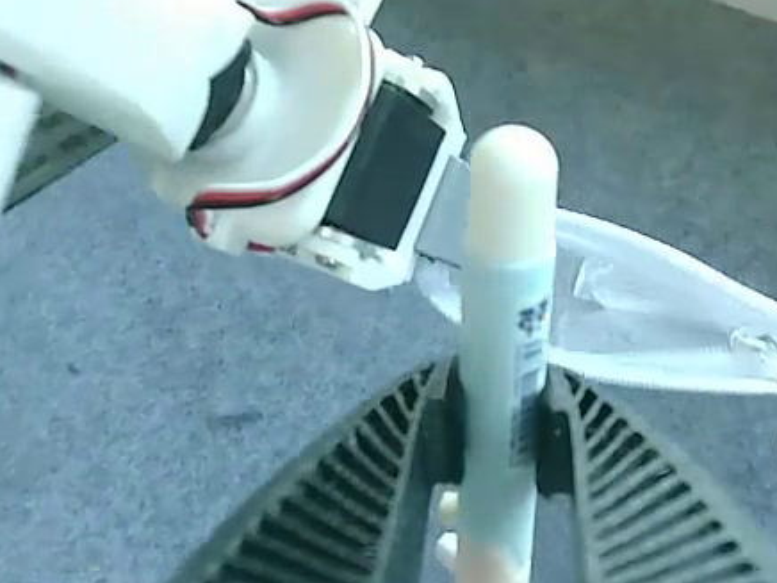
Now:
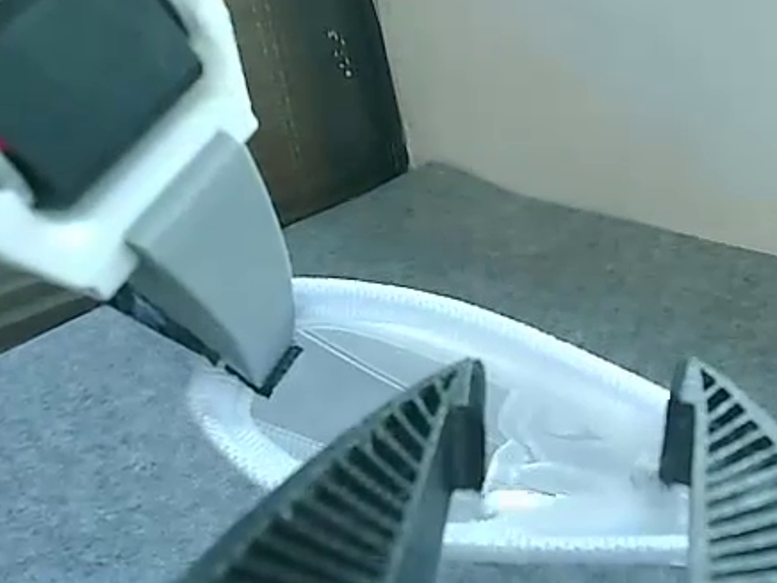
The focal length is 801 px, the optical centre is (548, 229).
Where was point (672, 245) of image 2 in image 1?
[721, 21]
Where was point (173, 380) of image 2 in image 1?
hidden
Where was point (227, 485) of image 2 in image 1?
hidden
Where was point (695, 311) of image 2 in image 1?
[742, 99]
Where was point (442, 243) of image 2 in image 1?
[499, 14]
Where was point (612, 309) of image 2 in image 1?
[665, 95]
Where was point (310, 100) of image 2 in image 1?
out of view
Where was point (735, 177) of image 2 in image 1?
out of view
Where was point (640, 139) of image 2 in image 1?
out of view
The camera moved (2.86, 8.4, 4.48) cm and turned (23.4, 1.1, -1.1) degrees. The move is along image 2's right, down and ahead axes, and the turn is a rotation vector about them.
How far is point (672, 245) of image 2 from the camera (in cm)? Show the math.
Match in image 1: (721, 21)
Lens distortion: small
Without the rotation = (721, 21) rotated by (-23.4, -1.1, 1.1) degrees = (702, 357)
Parallax in y = 357 − 245 = 112 px
Pixels from centre = 357 − 229 = 128 px
Depth = (focal length × move down − pixels from centre × move ahead) ÷ parallax = (801 × 8.4 − 128 × 4.48) ÷ 112 = (6728.4 − 573.44) ÷ 112 = 6154.96 ÷ 112 = 55.0 cm
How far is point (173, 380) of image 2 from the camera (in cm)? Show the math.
Match in image 1: hidden, so can't triangulate
Estimated depth ≈ 48.1 cm
